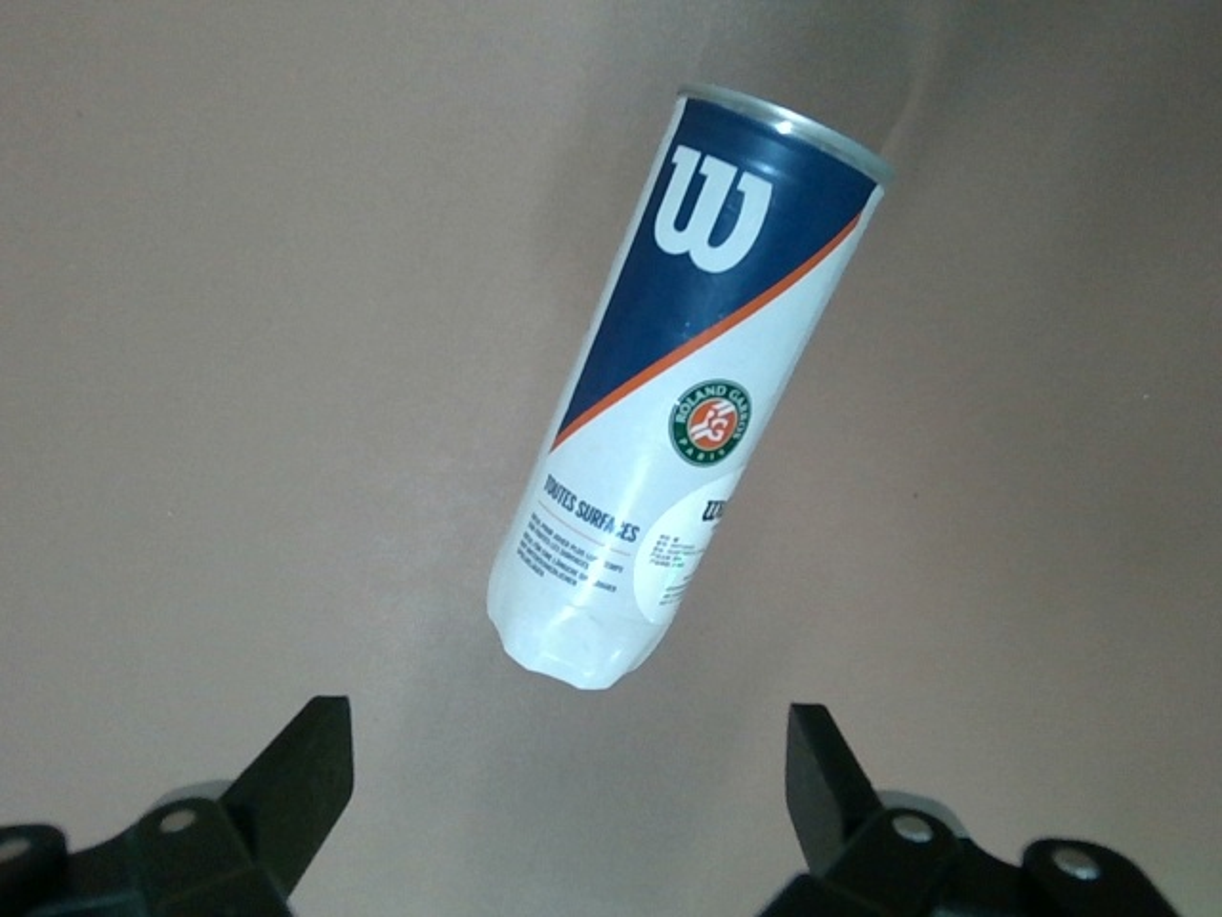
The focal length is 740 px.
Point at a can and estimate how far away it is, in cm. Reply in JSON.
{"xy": [757, 205], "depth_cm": 21.6}
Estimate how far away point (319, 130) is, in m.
0.278
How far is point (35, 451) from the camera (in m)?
0.326
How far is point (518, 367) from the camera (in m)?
0.307
